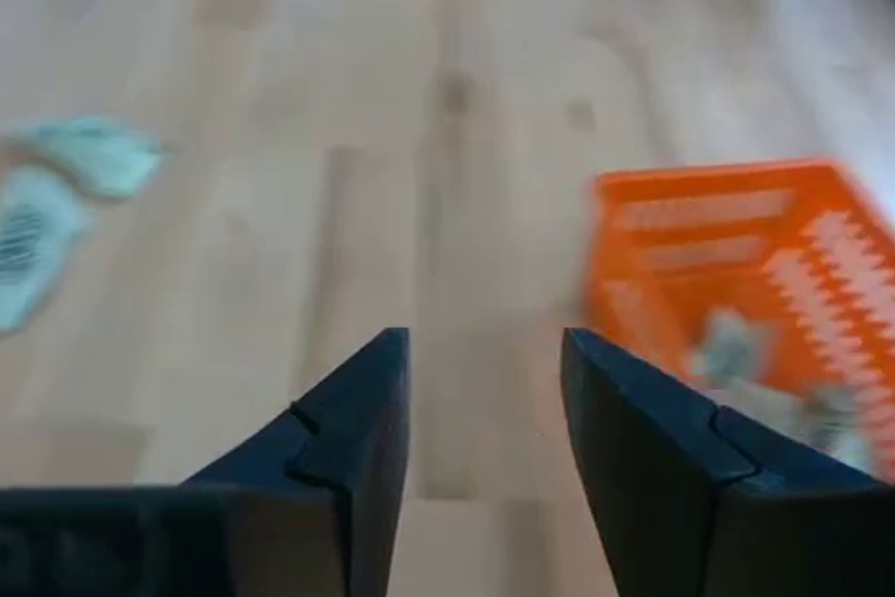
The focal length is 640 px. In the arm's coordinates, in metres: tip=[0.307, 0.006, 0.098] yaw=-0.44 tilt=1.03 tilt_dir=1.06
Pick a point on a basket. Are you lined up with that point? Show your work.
Basket: pixel (760, 239)
Going straight down, the gripper lands at: (434, 534)
Error right in the image ≈ 0.138 m
Error up in the image ≈ 0.118 m
Image right, in the arm's axes = (cos(yaw), sin(yaw)) = (cos(-0.44), sin(-0.44)) = (0.905, -0.426)
Image up, in the arm's axes = (-sin(yaw), cos(yaw)) = (0.426, 0.905)
Move = error right × image right + error up × image up = 0.138 × (0.905, -0.426) + 0.118 × (0.426, 0.905) = (0.175, 0.048) m
New position = tip + move = (0.307, 0.006) + (0.175, 0.048) = (0.482, 0.054) m
Length of the move = √(0.175² + 0.048²) = 0.181 m
Lined up (within 0.02 m)? 0.181 ≥ 0.02, so no
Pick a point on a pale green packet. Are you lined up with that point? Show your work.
Pale green packet: pixel (6, 266)
Going straight down, the gripper lands at: (434, 534)
Error right in the image ≈ -0.153 m
Error up in the image ≈ 0.081 m
Image right, in the arm's axes = (cos(yaw), sin(yaw)) = (cos(-0.44), sin(-0.44)) = (0.905, -0.426)
Image up, in the arm's axes = (-sin(yaw), cos(yaw)) = (0.426, 0.905)
Move = error right × image right + error up × image up = -0.153 × (0.905, -0.426) + 0.081 × (0.426, 0.905) = (-0.104, 0.138) m
New position = tip + move = (0.307, 0.006) + (-0.104, 0.138) = (0.203, 0.144) m
Length of the move = √((-0.104)² + 0.138²) = 0.173 m
Lined up (within 0.02 m)? 0.173 ≥ 0.02, so no
